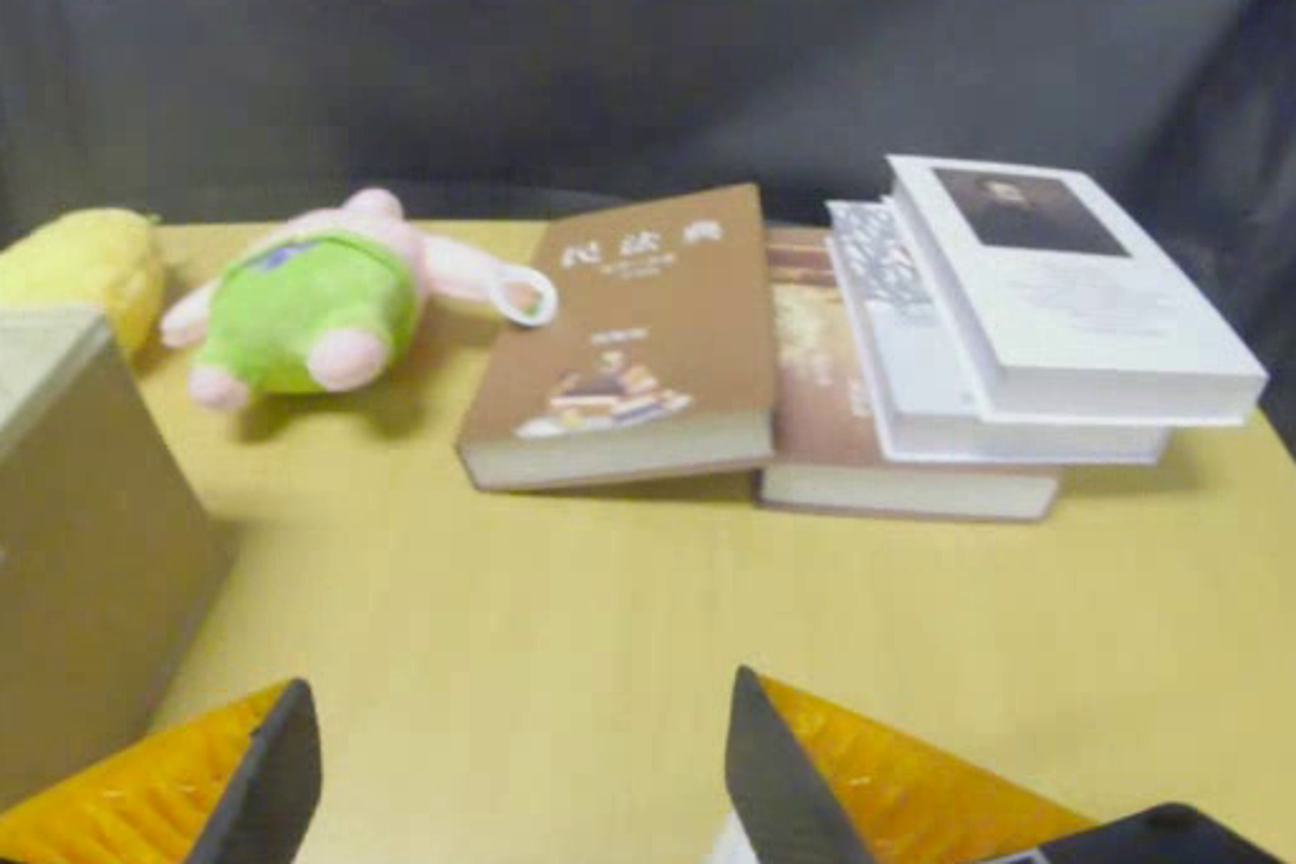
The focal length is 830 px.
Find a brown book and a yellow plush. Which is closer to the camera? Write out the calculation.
Brown book: pixel (627, 390), depth ~ 43.5 cm
Yellow plush: pixel (89, 256), depth ~ 58.0 cm
Depths: 43.5 < 58.0
Closer to the camera: brown book
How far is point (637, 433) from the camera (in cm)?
41.6
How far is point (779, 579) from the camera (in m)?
0.389
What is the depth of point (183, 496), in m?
0.391
